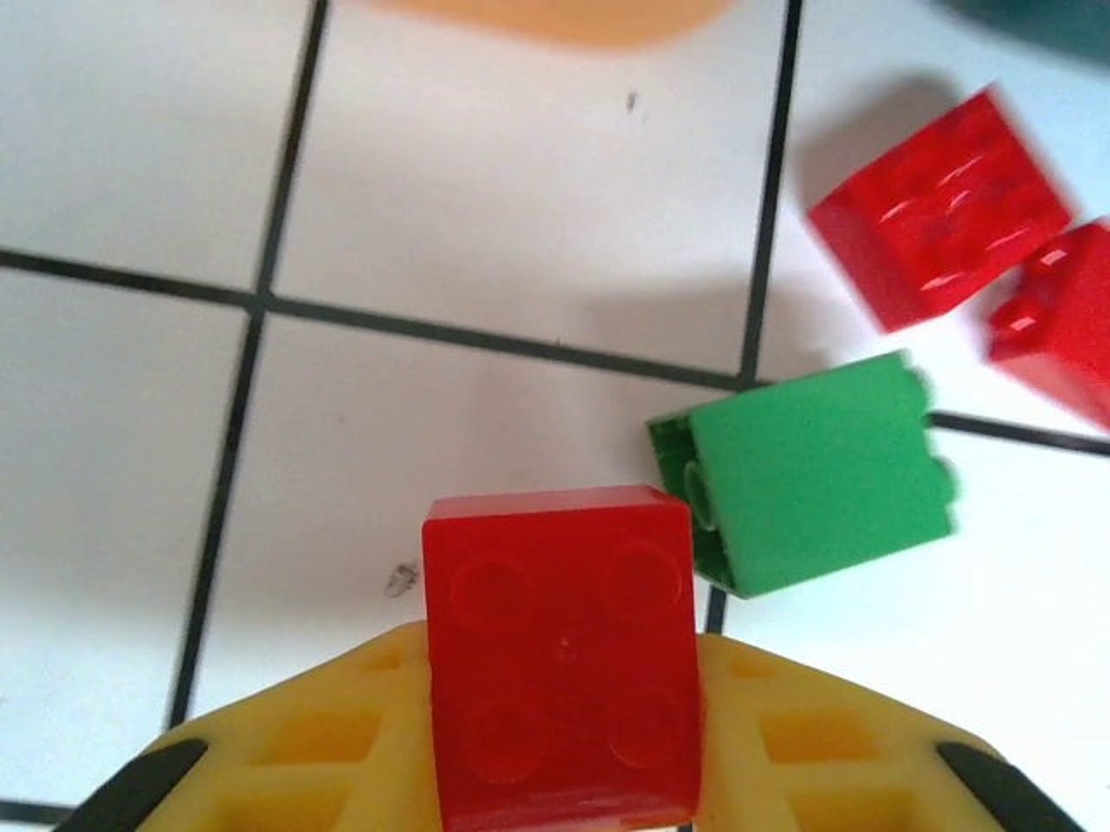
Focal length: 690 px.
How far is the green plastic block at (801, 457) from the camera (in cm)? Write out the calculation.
Physical span: about 3.1 cm
Opposite edges: (779, 384), (837, 571)
Span in pixels = sqrt((837 - 779)^2 + (571 - 384)^2) = 196 px
Distance = focal length * physical span / span in pixels = 690 * 3.1 / 196 = 10.9 cm
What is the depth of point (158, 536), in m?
0.13
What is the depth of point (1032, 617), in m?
0.14
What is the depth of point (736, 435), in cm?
11.0
